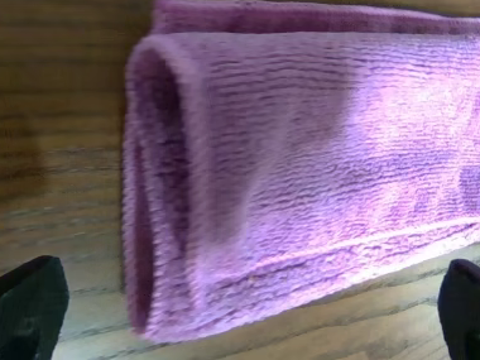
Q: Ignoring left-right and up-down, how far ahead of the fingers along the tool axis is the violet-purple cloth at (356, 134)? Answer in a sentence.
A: The violet-purple cloth at (356, 134) is 2.0 inches ahead.
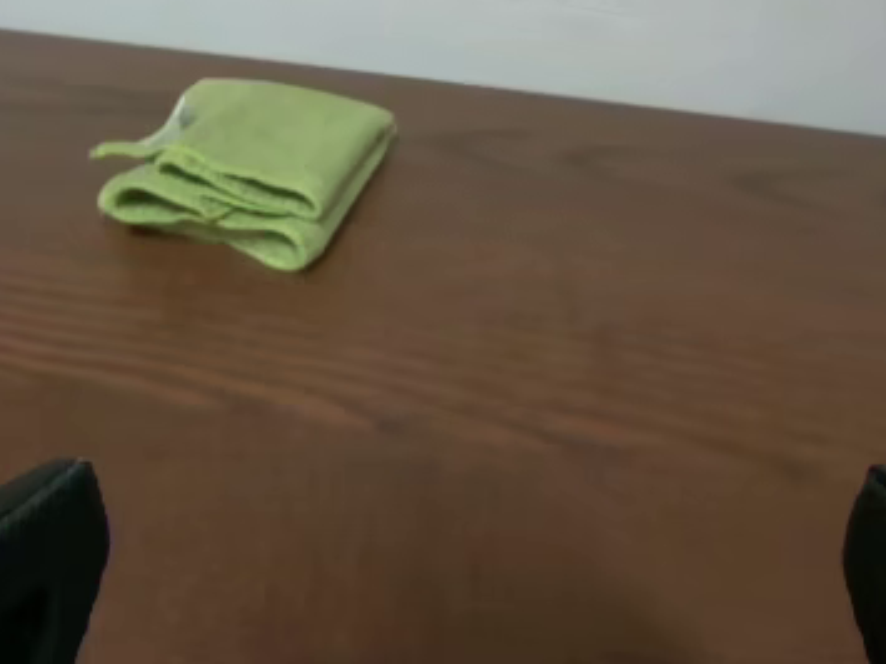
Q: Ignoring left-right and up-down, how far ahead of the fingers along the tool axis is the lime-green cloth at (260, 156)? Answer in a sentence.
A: The lime-green cloth at (260, 156) is 12.6 inches ahead.
